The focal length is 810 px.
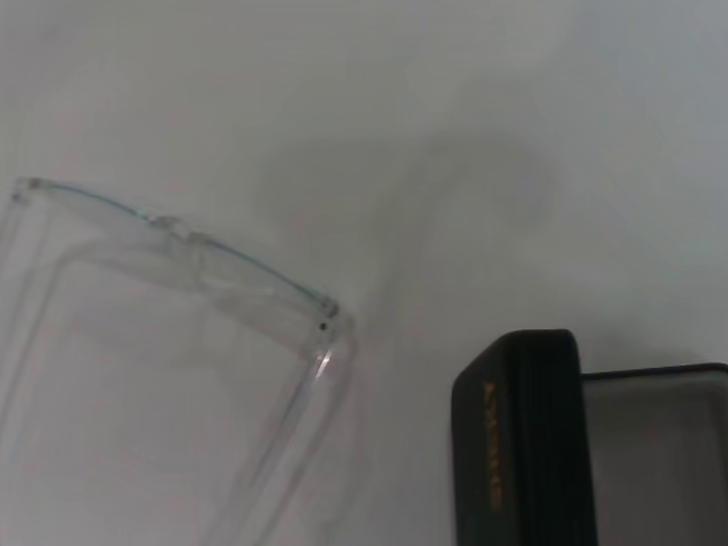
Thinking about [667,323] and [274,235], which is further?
[274,235]

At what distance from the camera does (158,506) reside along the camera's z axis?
0.972ft

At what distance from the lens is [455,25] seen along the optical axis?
31.8 centimetres

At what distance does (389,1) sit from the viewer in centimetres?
33.2

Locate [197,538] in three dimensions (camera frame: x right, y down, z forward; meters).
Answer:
(-0.059, 0.094, 0.288)

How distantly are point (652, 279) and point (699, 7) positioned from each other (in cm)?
10.0

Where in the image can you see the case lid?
(518, 460)

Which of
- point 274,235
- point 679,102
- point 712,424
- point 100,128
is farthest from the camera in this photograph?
point 100,128

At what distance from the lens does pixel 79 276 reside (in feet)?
1.12

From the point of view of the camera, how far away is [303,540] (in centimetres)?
27.5

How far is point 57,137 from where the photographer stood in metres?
0.37

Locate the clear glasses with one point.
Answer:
(174,340)

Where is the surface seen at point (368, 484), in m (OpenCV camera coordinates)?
(0.001, 0.071, 0.274)

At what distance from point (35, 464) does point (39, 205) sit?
11.6 cm

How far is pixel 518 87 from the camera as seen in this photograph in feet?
0.98

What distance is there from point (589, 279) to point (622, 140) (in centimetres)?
5.1

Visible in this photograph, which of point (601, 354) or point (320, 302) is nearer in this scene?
point (601, 354)

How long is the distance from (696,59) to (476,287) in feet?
0.35

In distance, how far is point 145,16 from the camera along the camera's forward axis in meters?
0.38
